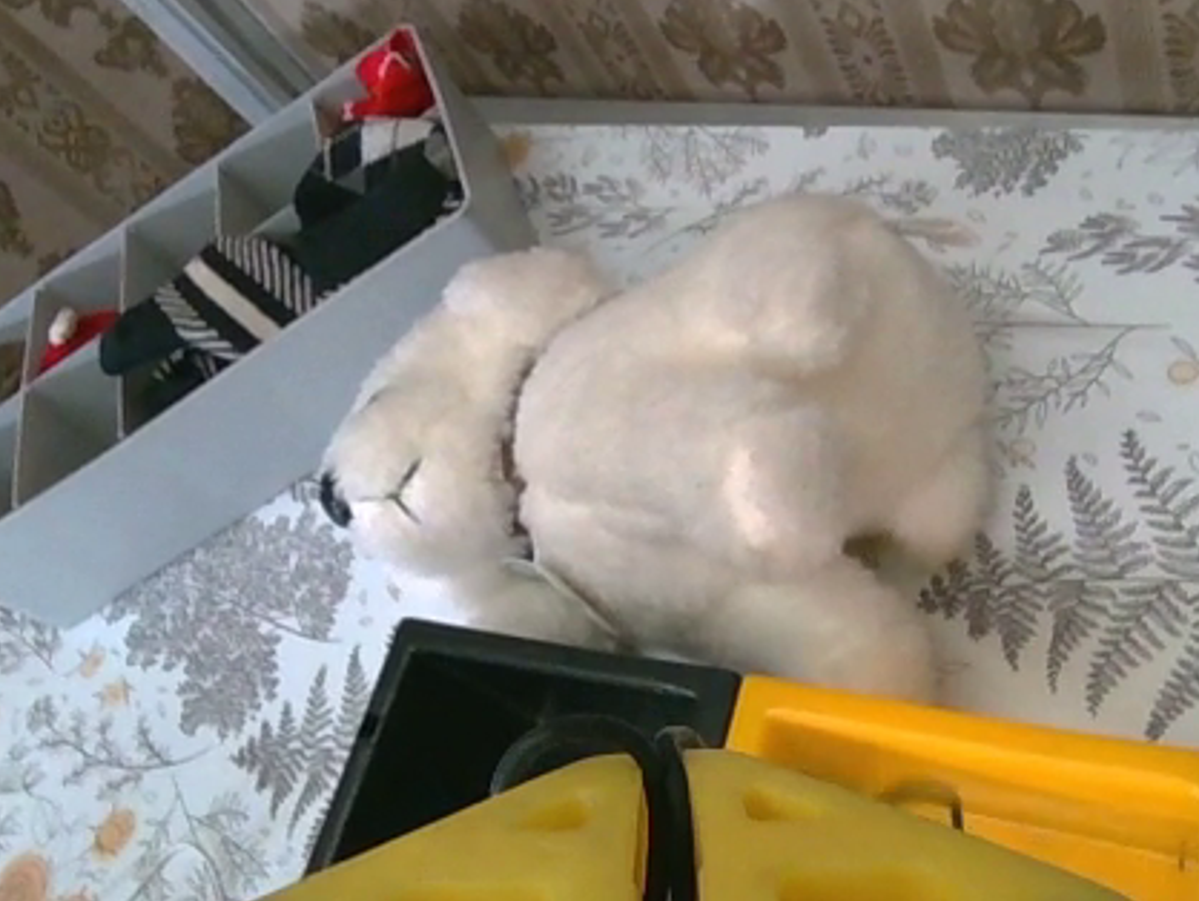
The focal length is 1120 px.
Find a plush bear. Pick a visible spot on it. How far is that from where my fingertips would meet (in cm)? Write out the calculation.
Where the fingertips would meet: pixel (665, 804), depth ~ 9.3 cm
Plush bear: pixel (695, 463), depth ~ 27.7 cm
Ahead = object depth - fingertip depth = 27.7 - 9.3 = 18.4 cm
Right of the fingertips ~ 1.0 cm
Down from the fingertips ~ -1.5 cm
Distance = sqrt(ahead**2 + right**2 + down**2) = sqrt(18.4**2 + 1.0**2 + (-1.5)**2) = 18.5 cm
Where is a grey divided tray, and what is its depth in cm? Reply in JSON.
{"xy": [64, 494], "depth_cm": 48.0}
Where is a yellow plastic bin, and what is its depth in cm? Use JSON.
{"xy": [1154, 822], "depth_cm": 24.4}
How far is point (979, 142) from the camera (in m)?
0.451
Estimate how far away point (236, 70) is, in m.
0.713
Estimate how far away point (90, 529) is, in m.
0.502
